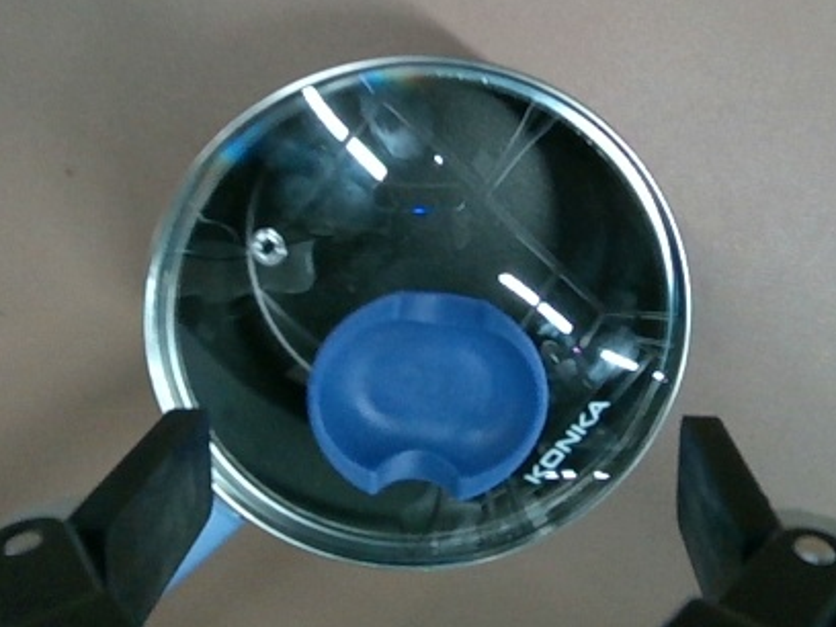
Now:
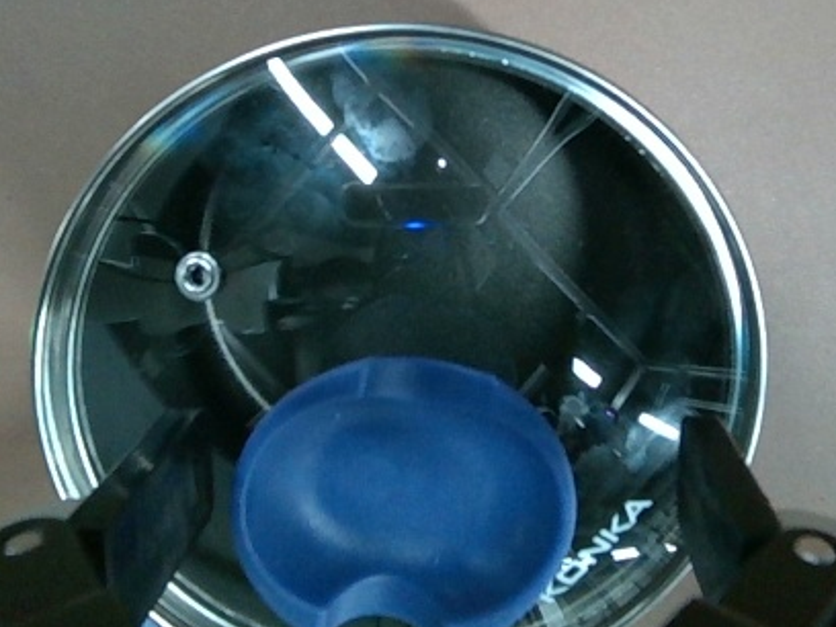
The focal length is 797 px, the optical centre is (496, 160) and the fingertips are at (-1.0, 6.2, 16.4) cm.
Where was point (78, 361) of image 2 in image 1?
[175, 323]
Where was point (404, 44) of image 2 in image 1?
[407, 70]
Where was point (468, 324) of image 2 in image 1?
[467, 279]
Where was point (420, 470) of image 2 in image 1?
[438, 374]
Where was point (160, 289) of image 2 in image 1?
[217, 267]
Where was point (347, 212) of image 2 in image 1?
[374, 197]
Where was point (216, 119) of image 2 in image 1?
[273, 134]
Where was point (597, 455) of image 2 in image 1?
[567, 368]
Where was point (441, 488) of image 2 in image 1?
[453, 386]
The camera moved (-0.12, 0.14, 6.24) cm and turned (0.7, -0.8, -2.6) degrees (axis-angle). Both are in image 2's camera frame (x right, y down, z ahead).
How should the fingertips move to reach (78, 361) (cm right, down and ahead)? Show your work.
In image 1: (175, 323)
Lens distortion: small
With the camera's turn undone = (175, 323) rotated by (-0.7, 0.8, 2.6) degrees = (180, 318)
Shift in x = 180 − 78 = 102 px
Pixels from centre = 180 − 496 = -316 px
Depth = (focal length × move right − pixels from centre × move ahead) ÷ shift = (797 × (-0.12) − (-316) × 6.24) ÷ 102 = (-95.64 − (-1971.84)) ÷ 102 = 1876.2 ÷ 102 = 18.4 cm
Right of the camera = (x − centre x) × depth ÷ focal length = (78 − 496) × 18.4 ÷ 797 = -9.7 cm
Down from the camera = (y − centre y) × depth ÷ focal length = (361 − 160) × 18.4 ÷ 797 = 4.6 cm
From the fingertips = (right, down, depth) − fingertips = (-9.7, 4.6, 18.4) − (-1.0, 6.2, 16.4) = (-8.7, -1.6, 2.0) cm
Between the fingers? no
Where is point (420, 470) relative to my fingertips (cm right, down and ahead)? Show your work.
In image 1: (438, 374)
Lens distortion: small
With the camera's turn undone = (438, 374) rotated by (-0.7, 0.8, 2.6) degrees = (439, 382)
Shift in y = 382 − 470 = -88 px
Pixels from centre = 382 − 160 = 222 px
Depth = (focal length × move down − pixels from centre × move ahead) ÷ shift = (797 × 0.14 − 222 × 6.24) ÷ (-88) = (111.58 − 1385.28) ÷ (-88) = -1273.7 ÷ (-88) = 14.5 cm
Right of the camera = (x − centre x) × depth ÷ focal length = (420 − 496) × 14.5 ÷ 797 = -1.4 cm
Down from the camera = (y − centre y) × depth ÷ focal length = (470 − 160) × 14.5 ÷ 797 = 5.6 cm
From the fingertips = (right, down, depth) − fingertips = (-1.4, 5.6, 14.5) − (-1.0, 6.2, 16.4) = (-0.4, -0.6, -1.9) cm
Between the fingers? yes
